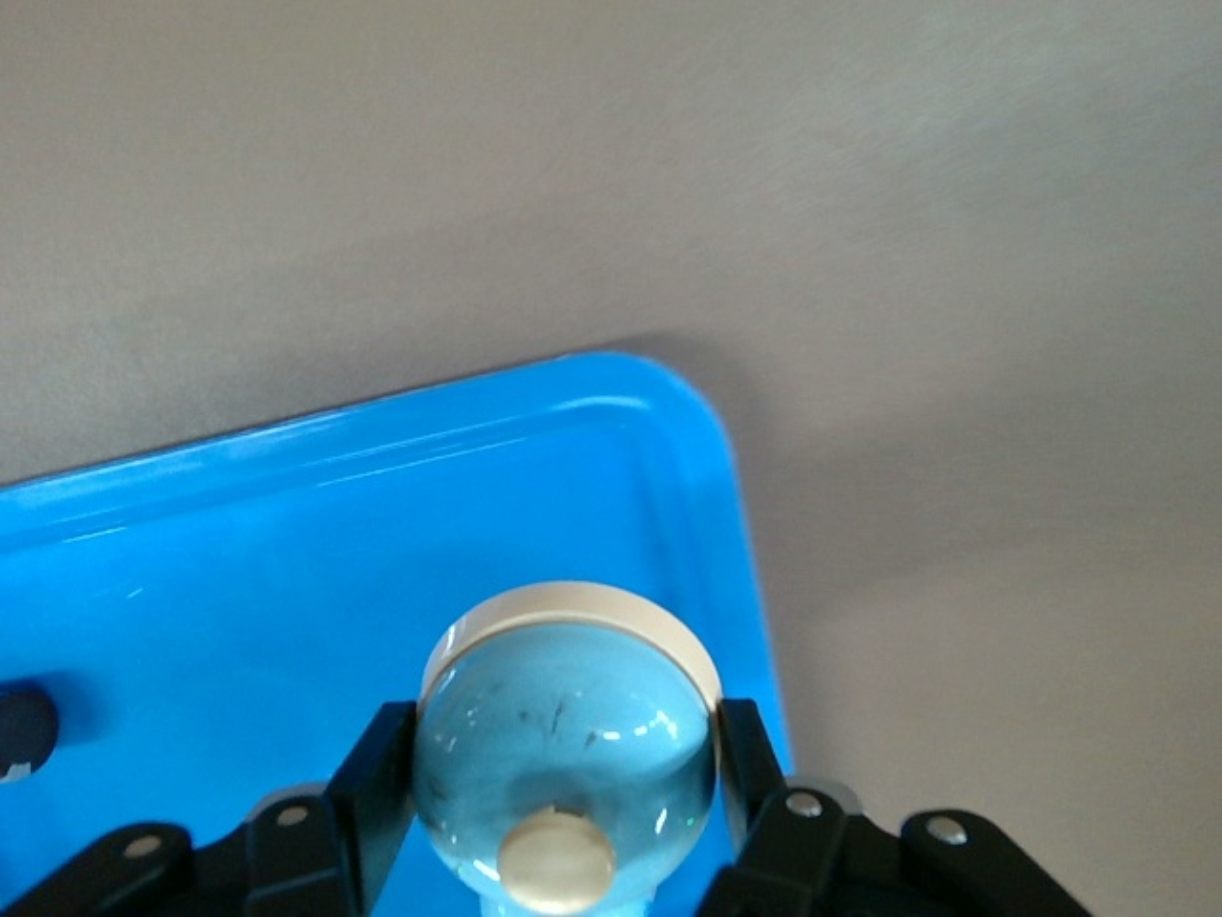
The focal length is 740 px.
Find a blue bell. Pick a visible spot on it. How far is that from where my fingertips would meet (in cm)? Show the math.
Where the fingertips would meet: at (566, 730), depth ≈ 16.4 cm
Blue bell: at (569, 734), depth ≈ 12.6 cm
Forward = object depth − fingertip depth = 12.6 − 16.4 = -3.8 cm
Right of the fingertips ≈ 0.3 cm
Down from the fingertips ≈ -1.3 cm
Distance = √(forward² + right² + down²) = √((-3.8)² + 0.3² + (-1.3)²) = 4.0 cm
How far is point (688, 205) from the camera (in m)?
0.220
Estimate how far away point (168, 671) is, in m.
0.261
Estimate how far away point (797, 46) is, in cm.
20.8
